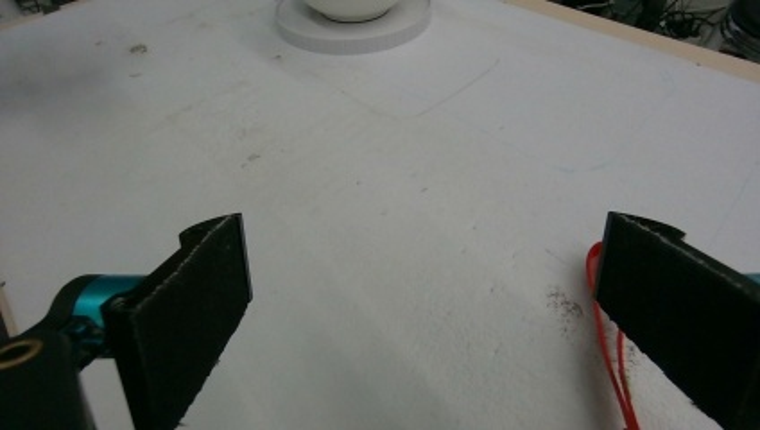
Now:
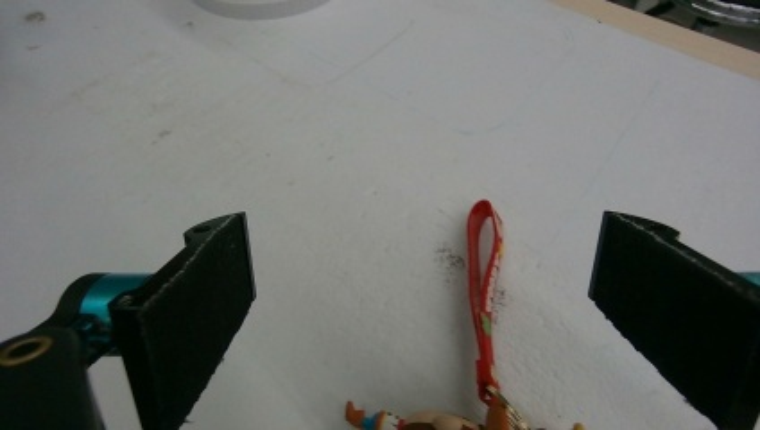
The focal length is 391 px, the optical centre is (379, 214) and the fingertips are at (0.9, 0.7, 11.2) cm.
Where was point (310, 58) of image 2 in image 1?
[397, 91]
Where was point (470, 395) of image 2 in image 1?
out of view
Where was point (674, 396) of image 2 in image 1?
out of view
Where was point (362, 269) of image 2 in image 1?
[467, 309]
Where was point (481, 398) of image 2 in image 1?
out of view
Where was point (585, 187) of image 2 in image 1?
[712, 233]
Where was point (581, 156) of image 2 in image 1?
[702, 200]
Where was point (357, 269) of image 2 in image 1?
[461, 309]
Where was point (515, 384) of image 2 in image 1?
out of view
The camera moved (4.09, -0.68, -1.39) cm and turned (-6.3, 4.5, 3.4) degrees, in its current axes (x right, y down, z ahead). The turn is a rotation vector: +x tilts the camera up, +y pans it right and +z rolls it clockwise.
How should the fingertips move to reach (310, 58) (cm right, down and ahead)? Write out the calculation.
Match in image 1: (397, 91)
Lens distortion: small
Corrected for the turn = (397, 91) rotated by (6.3, -4.5, -3.4) degrees = (357, 42)
Disparity in x = 357 - 310 = 47 px
Pixels from centre = 357 - 379 = -22 px
Depth = (focal length * move right - pixels from centre * move ahead) / disparity = (391 * 4.09 - (-22) * (-1.39)) / 47 = (1599.19 - 30.58) / 47 = 1568.61 / 47 = 33.4 cm
Right of the camera = (x - centre x) * depth / focal length = (310 - 379) * 33.4 / 391 = -5.9 cm
Down from the camera = (y - centre y) * depth / focal length = (58 - 214) * 33.4 / 391 = -13.3 cm
Offset = (right, down, depth) - fingertips = (-5.9, -13.3, 33.4) - (0.9, 0.7, 11.2) = (-6.8, -14.0, 22.2) cm
Between the fingers? no
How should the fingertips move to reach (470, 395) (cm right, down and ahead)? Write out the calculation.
Match in image 1: out of view, so can't triangulate
Estimated depth ≈ 18.4 cm
Right of the camera = (x - centre x) * depth / focal length = (470 - 379) * 18.4 / 391 = 4.3 cm
Down from the camera = (y - centre y) * depth / focal length = (395 - 214) * 18.4 / 391 = 8.5 cm
Offset = (right, down, depth) - fingertips = (4.3, 8.5, 18.4) - (0.9, 0.7, 11.2) = (3.4, 7.8, 7.2) cm
Between the fingers? no
